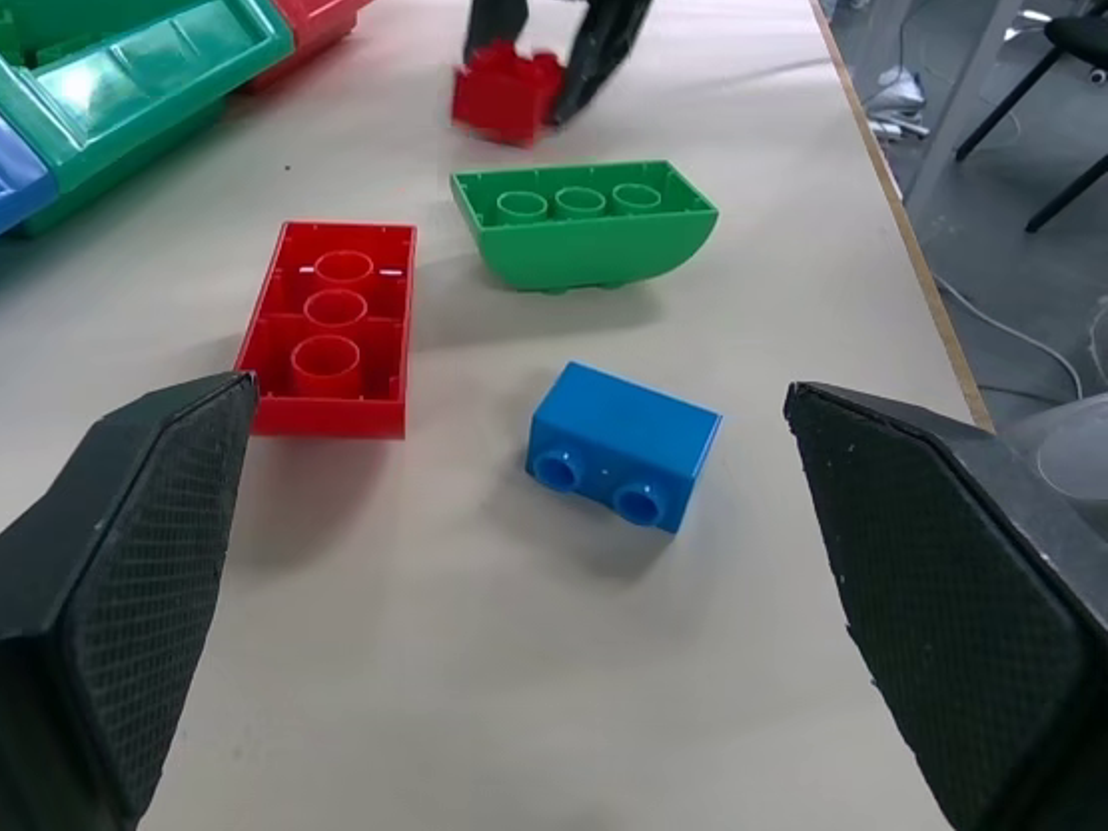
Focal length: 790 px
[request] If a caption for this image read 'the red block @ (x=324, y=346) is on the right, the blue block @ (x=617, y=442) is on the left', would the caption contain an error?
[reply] Yes
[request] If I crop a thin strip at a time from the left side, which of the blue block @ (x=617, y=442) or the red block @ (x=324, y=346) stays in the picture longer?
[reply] The blue block
